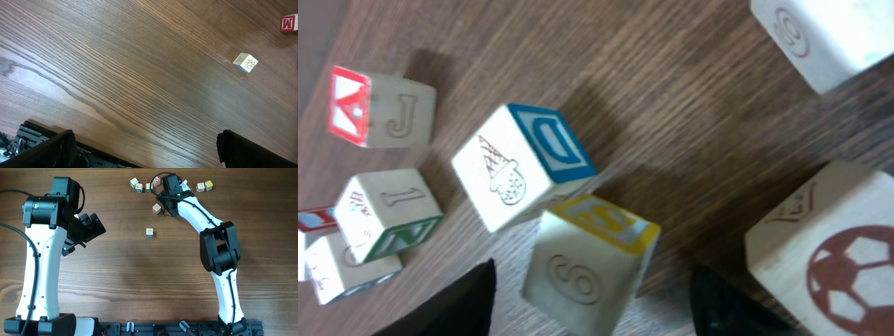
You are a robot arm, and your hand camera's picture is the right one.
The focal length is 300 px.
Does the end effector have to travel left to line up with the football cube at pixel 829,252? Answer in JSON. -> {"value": false}
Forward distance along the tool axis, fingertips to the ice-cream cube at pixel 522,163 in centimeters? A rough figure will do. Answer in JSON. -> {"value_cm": 1}
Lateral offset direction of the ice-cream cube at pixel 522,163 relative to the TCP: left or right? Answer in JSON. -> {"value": "left"}
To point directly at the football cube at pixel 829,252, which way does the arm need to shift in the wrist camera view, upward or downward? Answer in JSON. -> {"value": "up"}
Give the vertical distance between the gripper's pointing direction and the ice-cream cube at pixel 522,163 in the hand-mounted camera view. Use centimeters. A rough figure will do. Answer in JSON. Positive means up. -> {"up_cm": 3}
